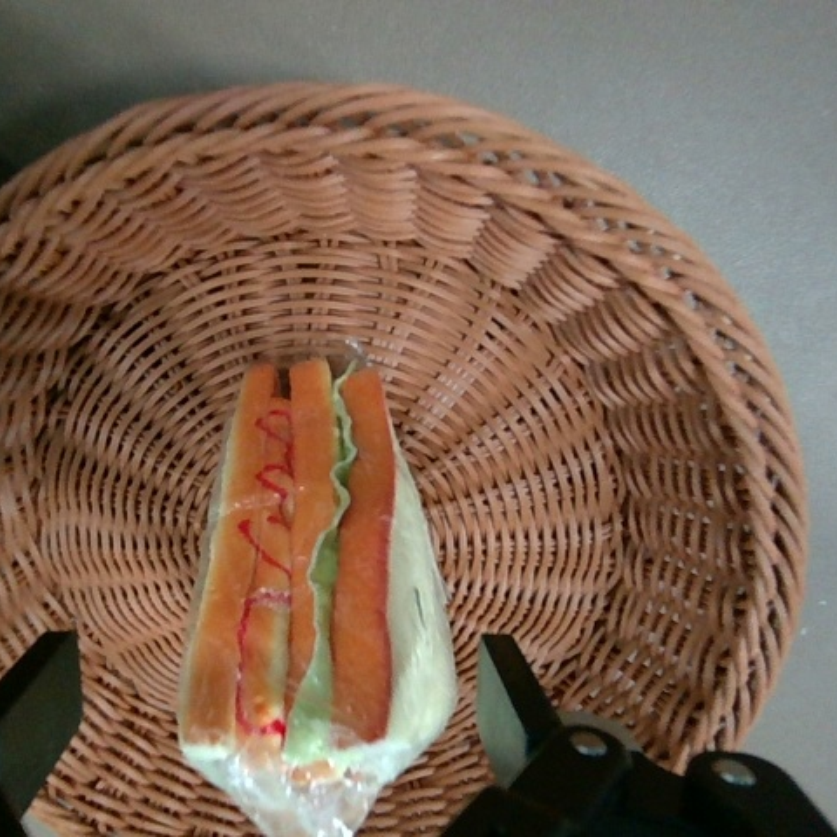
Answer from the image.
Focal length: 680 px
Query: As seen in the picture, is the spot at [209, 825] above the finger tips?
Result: No.
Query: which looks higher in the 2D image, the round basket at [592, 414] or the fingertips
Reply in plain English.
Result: In the 2D image, the round basket at [592, 414] appears higher than the fingertips.
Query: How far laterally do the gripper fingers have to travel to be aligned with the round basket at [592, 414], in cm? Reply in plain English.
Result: To line the gripper up with the round basket at [592, 414], it needs to move 10.0 cm to the right.
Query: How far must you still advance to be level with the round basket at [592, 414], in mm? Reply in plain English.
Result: In the pointing direction, the distance still to close between the jaws and the round basket at [592, 414] is 75 mm.
